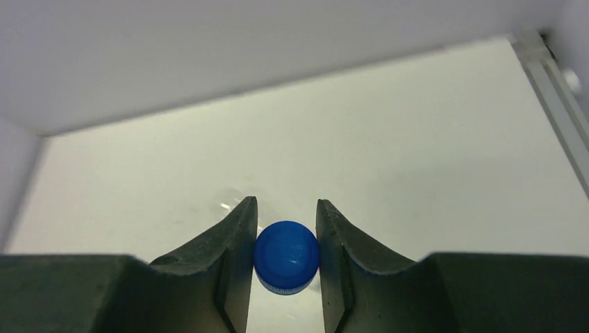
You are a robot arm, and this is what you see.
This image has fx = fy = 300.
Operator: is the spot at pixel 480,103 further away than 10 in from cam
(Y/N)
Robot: Y
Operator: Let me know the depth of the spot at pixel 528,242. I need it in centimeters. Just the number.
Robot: 40.4
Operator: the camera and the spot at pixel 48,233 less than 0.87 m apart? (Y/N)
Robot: Y
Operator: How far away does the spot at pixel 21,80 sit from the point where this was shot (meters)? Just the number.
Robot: 0.619
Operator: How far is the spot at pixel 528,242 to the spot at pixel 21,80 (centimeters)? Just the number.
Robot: 95.1
